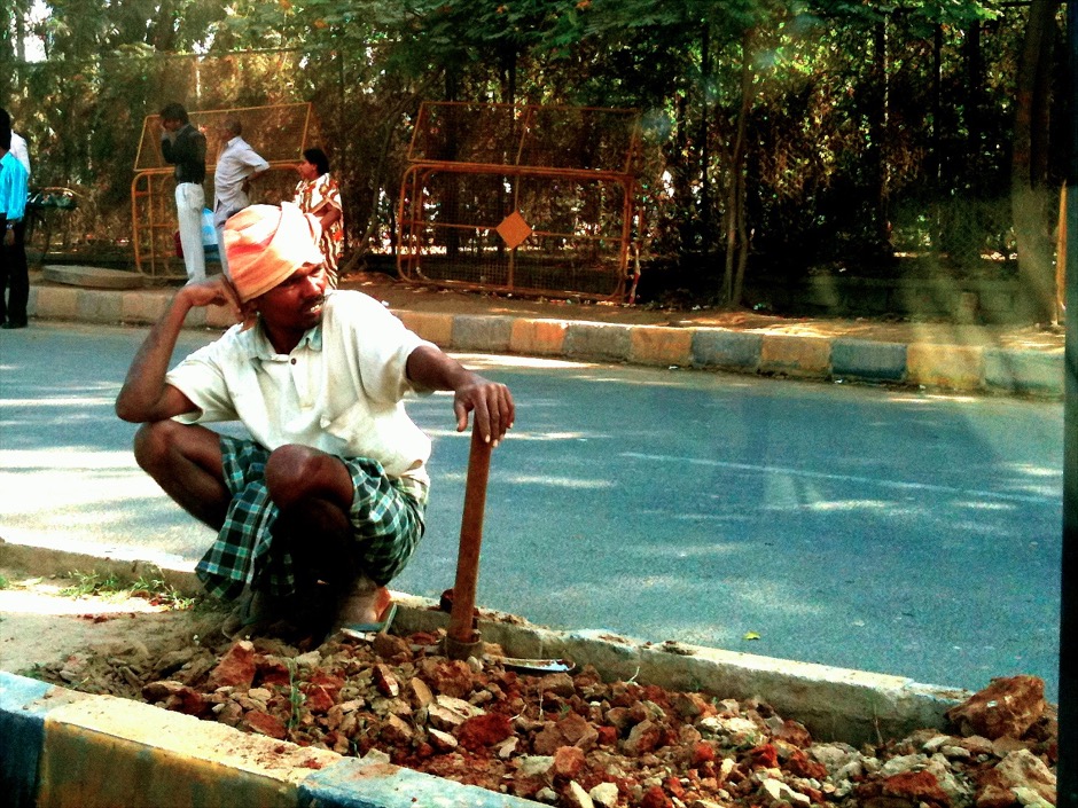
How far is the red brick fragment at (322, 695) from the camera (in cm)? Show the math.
Edge pixels: (322, 671), (322, 713)
Actual size: about 9.6 cm
Apparent size = 713 - 671 = 42 px
Focal length: about 1300 px
Depth = focal length * actual size / apparent size = 1300 * 9.6 / 42 = 297.1 cm
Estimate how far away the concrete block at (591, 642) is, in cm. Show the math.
Edge pixels: (543, 637), (640, 661)
Actual size: about 25.6 cm
Apparent size = sqrt((640 - 543)^2 + (661 - 637)^2) = 100 px
Depth = focal length * actual size / apparent size = 1300 * 25.6 / 100 = 332.8 cm
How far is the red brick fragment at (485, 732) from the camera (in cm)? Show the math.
Edge pixels: (458, 740), (511, 723)
Actual size: about 12.2 cm
Apparent size = sqrt((511 - 458)^2 + (740 - 723)^2) = 56 px
Depth = focal length * actual size / apparent size = 1300 * 12.2 / 56 = 283.2 cm
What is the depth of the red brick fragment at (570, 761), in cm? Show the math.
Edge pixels: (553, 761), (585, 761)
Actual size: about 6.3 cm
Apparent size = 585 - 553 = 32 px
Depth = focal length * actual size / apparent size = 1300 * 6.3 / 32 = 255.9 cm
